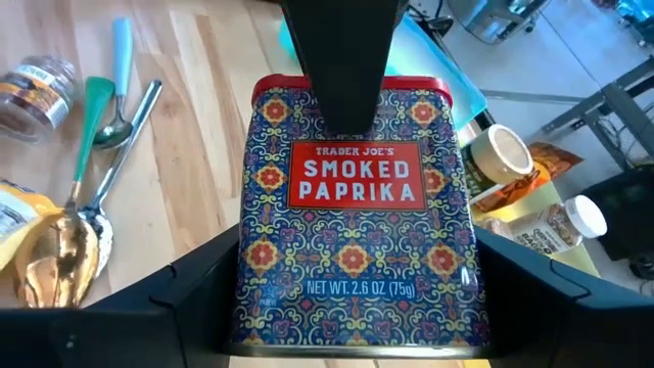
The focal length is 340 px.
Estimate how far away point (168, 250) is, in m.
0.251
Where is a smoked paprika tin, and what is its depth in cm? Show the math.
Position in the image: (358, 205)
Endpoints: (241, 215), (469, 218)
Apparent size = √((469 - 241)² + (218 - 215)²) = 228 px
Real size ≈ 5.7 cm
Distance from the camera = focal length · real size / apparent size = 340 · 5.7 / 228 = 8.5 cm
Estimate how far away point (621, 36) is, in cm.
455.8
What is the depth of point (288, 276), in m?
0.078
